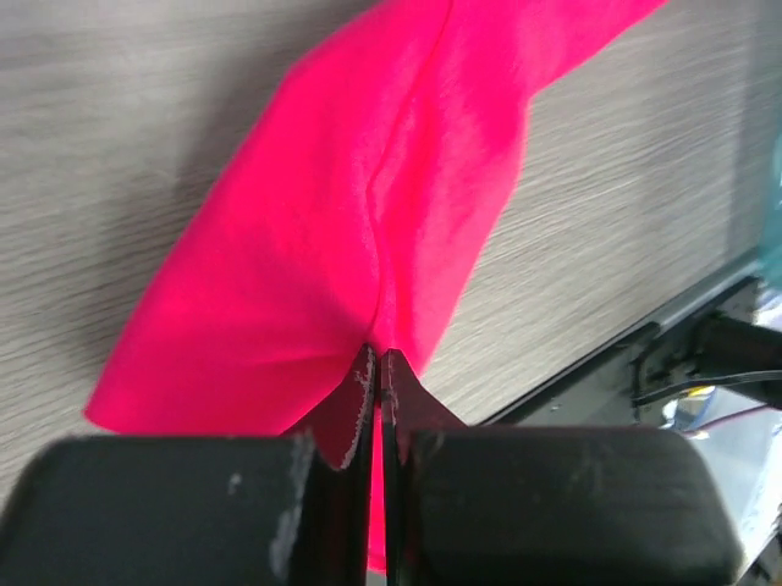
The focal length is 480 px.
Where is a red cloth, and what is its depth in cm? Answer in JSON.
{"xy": [337, 237], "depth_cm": 15.4}
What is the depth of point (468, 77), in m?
0.176
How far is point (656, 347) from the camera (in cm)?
39.2
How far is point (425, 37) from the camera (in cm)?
16.1
